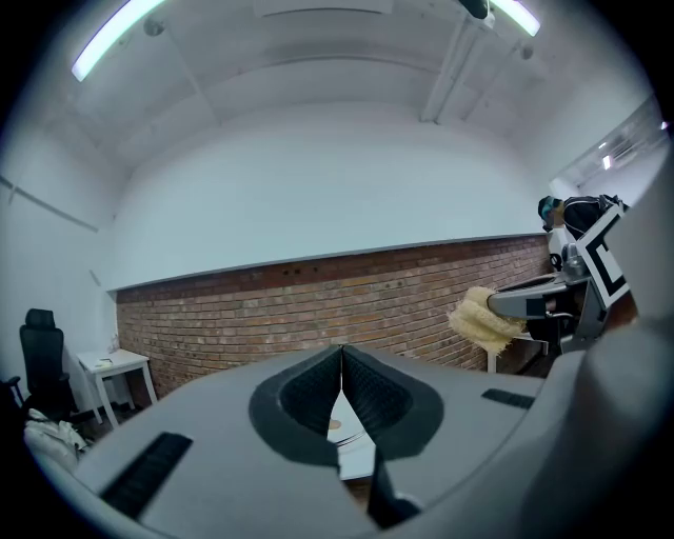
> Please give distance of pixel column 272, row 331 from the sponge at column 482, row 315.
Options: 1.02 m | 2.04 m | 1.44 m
1.02 m
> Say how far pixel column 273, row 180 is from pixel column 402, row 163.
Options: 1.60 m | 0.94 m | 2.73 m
0.94 m
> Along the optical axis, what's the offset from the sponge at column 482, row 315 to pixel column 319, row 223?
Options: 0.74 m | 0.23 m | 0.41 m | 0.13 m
0.74 m
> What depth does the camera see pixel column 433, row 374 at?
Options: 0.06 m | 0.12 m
0.06 m
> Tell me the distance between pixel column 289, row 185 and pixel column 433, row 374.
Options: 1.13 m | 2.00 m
1.13 m
